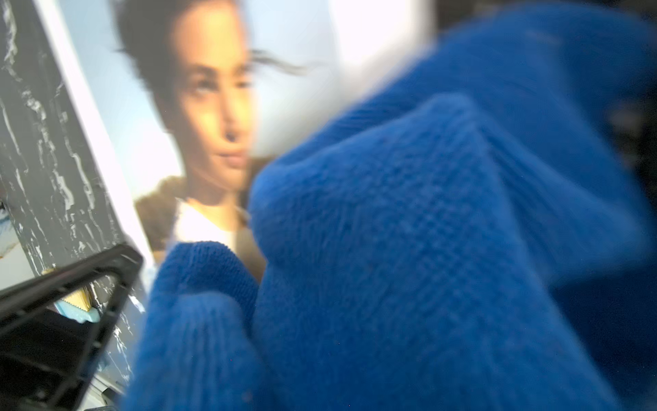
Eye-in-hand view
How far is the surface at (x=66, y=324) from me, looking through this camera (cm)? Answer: I'd estimate 11 centimeters.
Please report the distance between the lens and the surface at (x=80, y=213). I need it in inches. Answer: 8 inches, roughly.
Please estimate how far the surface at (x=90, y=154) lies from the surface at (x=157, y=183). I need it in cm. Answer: ~9 centimeters
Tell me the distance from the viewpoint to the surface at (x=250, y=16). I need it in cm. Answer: I'd estimate 8 centimeters.
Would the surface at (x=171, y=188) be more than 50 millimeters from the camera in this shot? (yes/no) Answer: yes
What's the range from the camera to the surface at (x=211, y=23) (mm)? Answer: Approximately 86 millimeters.
